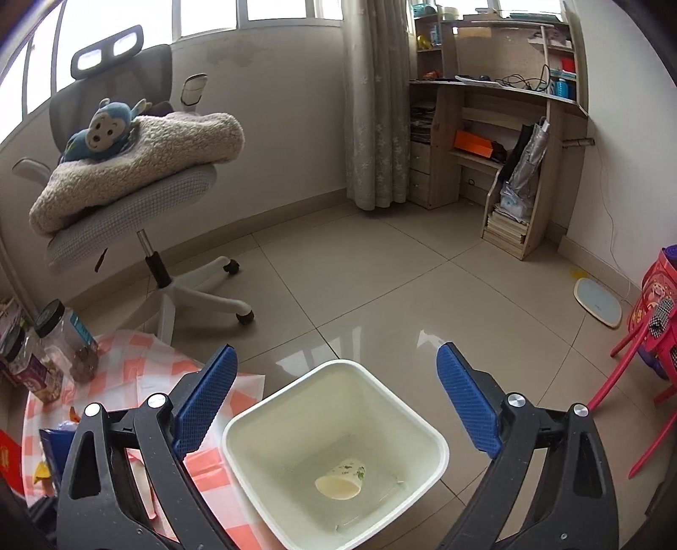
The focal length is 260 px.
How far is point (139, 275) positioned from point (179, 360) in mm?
961

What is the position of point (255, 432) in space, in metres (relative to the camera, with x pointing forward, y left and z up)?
(0.310, 0.118, -0.222)

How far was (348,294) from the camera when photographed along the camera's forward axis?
0.871 m

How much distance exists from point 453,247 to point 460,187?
685 millimetres

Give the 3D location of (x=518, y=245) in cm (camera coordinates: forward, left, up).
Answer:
(93.1, -77.6, 13.5)

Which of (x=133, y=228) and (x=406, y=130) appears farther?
(x=406, y=130)

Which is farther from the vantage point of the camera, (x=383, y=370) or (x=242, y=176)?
(x=242, y=176)

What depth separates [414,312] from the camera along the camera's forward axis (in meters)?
0.784

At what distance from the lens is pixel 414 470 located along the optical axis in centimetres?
33.6

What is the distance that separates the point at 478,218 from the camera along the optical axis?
1260 millimetres

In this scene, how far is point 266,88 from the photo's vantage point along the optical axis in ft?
3.138

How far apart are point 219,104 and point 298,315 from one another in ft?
3.241

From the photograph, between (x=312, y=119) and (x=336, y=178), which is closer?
(x=312, y=119)

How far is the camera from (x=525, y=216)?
2.843 feet

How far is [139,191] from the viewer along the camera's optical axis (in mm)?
386

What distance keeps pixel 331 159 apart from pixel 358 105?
385 millimetres

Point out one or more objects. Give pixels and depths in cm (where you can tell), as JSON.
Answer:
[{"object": "red chair", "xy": [623, 364]}, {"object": "bin", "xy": [254, 427], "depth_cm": 30.7}, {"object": "office chair", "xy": [140, 203], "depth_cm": 38.0}, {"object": "wooden shelf desk", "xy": [499, 140], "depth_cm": 104.4}, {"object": "paper cup", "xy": [341, 482]}]

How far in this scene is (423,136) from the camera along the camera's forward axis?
115.0 cm
